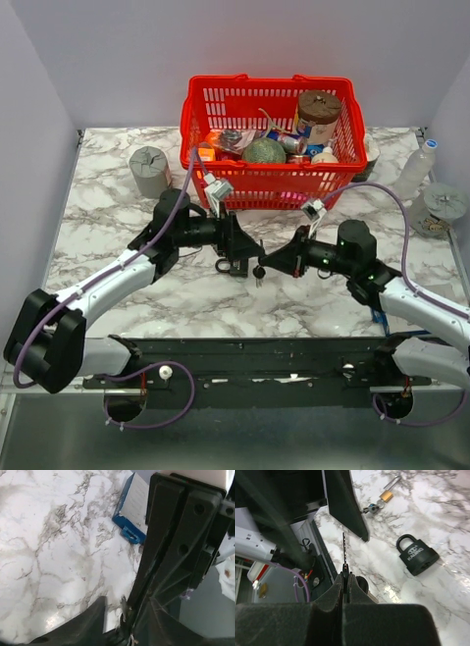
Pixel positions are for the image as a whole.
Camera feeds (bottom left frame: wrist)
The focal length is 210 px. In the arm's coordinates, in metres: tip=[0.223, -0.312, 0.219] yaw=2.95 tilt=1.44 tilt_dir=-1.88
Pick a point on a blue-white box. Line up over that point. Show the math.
Blue-white box: at (133, 504)
Where the gripper would land: (31, 645)
Offset right in the picture ≈ 0.145 m
Offset up in the picture ≈ 0.350 m
Picture right, in the arm's axes = (cos(yaw), sin(yaw)) = (cos(2.95), sin(2.95)) = (-0.982, 0.190)
Picture up, in the arm's axes = (-sin(yaw), cos(yaw)) = (-0.190, -0.982)
Move = offset right × picture right + offset up × picture up = 0.145 × (-0.982, 0.190) + 0.350 × (-0.190, -0.982) = (-0.209, -0.316) m
Goal = tip + move = (0.223, -0.312) + (-0.209, -0.316) = (0.014, -0.628) m
Length of the move = √((-0.209)² + (-0.316)²) = 0.379 m
Lined up before moving (within 0.02 m)? 0.379 ≥ 0.02, so no
